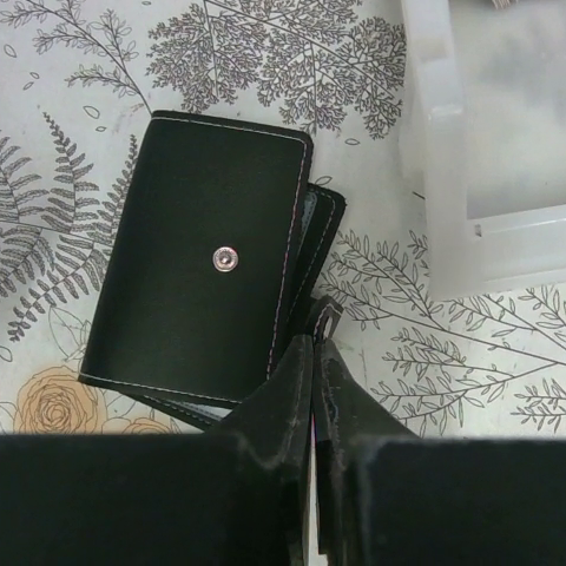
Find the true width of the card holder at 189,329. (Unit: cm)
6.8 cm
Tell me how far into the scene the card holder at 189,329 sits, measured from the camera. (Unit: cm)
It's about 18.2 cm away.
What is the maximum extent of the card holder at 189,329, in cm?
Roughly 10.5 cm.
